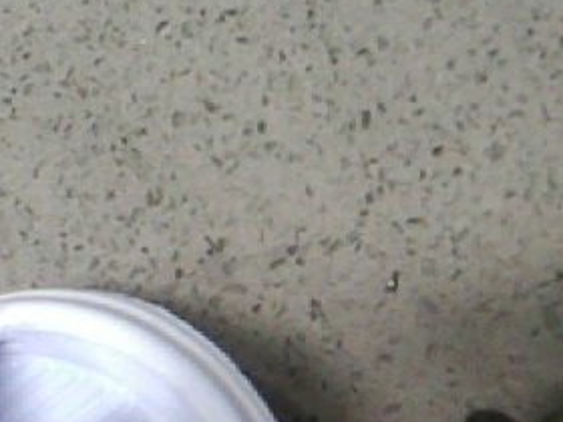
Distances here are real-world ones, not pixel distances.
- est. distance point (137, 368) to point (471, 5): 9cm
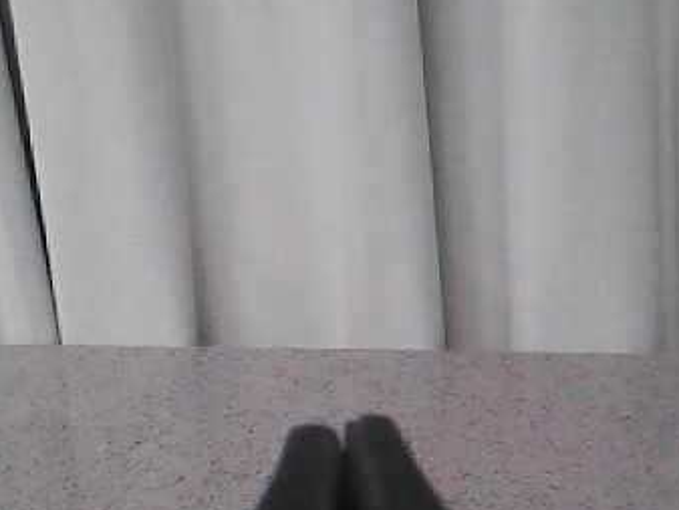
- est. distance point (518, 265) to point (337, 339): 13cm
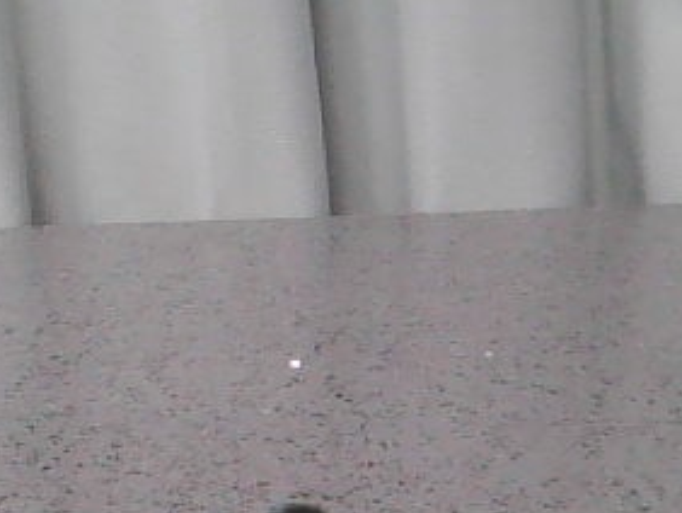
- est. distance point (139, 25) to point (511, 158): 21cm
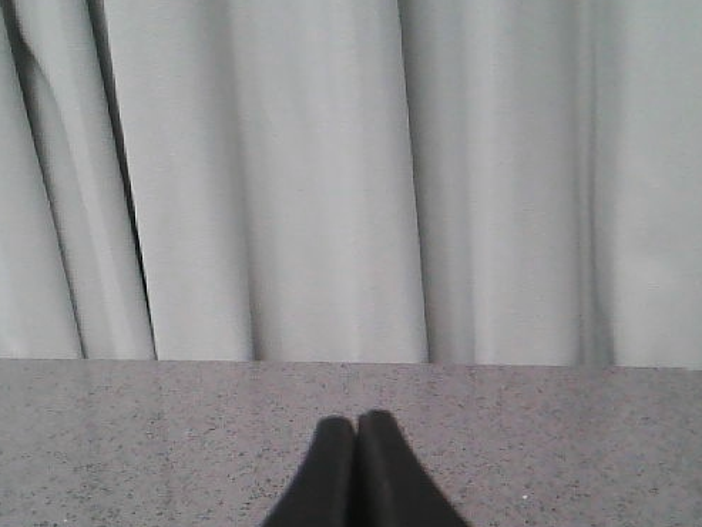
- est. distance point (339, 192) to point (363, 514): 54cm
